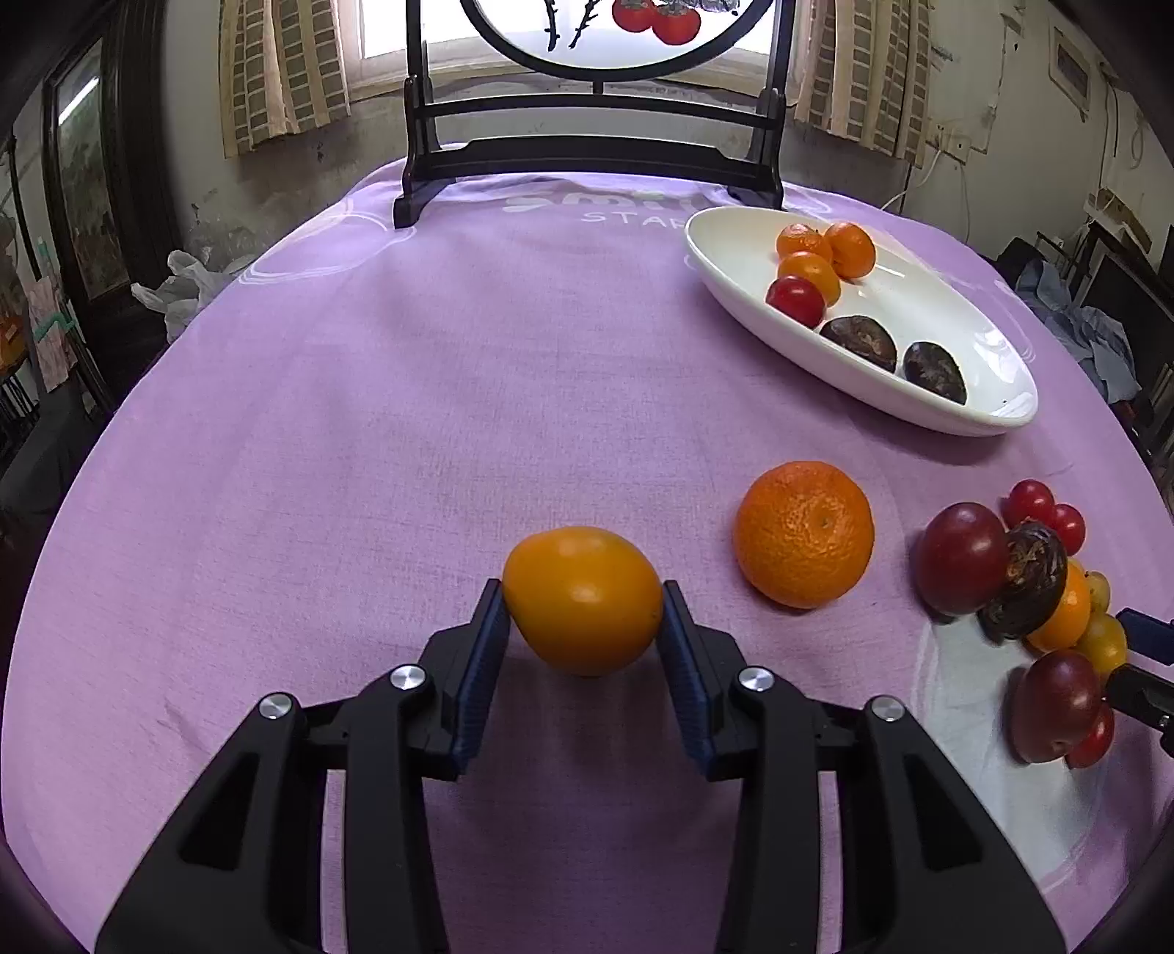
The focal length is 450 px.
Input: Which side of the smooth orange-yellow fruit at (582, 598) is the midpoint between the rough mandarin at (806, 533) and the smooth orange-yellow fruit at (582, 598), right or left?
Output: right
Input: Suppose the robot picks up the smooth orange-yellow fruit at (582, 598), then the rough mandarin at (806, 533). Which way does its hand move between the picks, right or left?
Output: right
